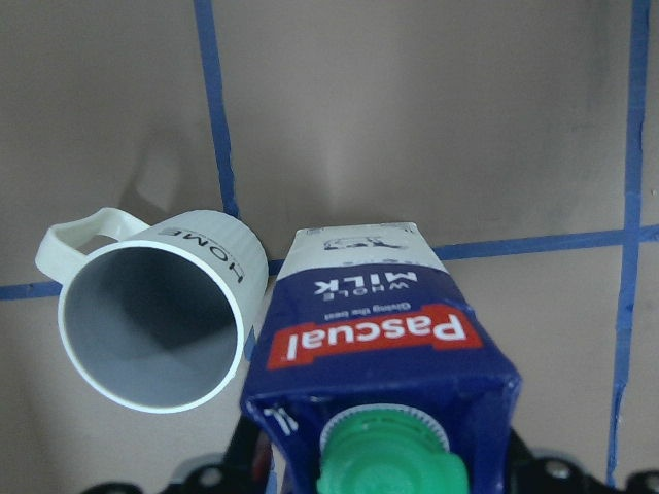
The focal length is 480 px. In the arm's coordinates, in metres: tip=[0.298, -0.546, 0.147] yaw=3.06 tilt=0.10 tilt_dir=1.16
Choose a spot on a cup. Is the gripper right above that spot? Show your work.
Cup: at (159, 306)
Spot straight below the gripper: (358, 294)
Gap right in the picture ≈ -0.121 m
Gap up in the picture ≈ 0.000 m
Picture right, in the arm's axes = (cos(yaw), sin(yaw)) = (cos(3.06), sin(3.06)) = (-0.997, 0.082)
Picture up, in the arm's axes = (-sin(yaw), cos(yaw)) = (-0.082, -0.997)
Move = gap right × picture right + gap up × picture up = -0.121 × (-0.997, 0.082) + 0.000 × (-0.082, -0.997) = (0.121, -0.010) m
Target = tip + move = (0.298, -0.546) + (0.121, -0.010) = (0.419, -0.556) m
Distance to move = √(0.121² + (-0.010)²) = 0.121 m
Lined up (within 0.02 m)? 0.121 ≥ 0.02, so no
